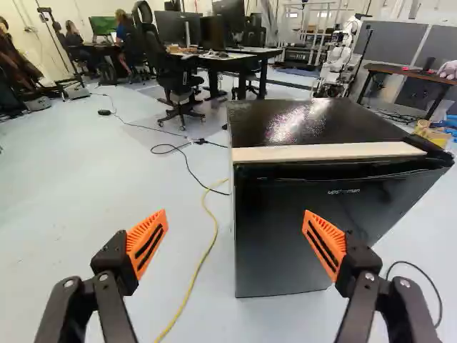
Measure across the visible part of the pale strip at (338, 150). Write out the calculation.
True size ≈ 41.6 cm
Opposite edges: (231, 155), (418, 148)
Size in the image = √((418 − 231)² + (155 − 148)²) = 187 px
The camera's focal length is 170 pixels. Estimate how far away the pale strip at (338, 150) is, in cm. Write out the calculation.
Depth = focal length × true size / size in the image = 170 × 41.6 / 187 = 37.8 cm
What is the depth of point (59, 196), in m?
1.323
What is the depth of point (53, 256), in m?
0.953
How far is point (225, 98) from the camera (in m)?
3.203
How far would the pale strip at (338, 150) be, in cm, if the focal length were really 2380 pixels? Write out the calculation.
Depth = focal length × true size / size in the image = 2380 × 41.6 / 187 = 529.5 cm
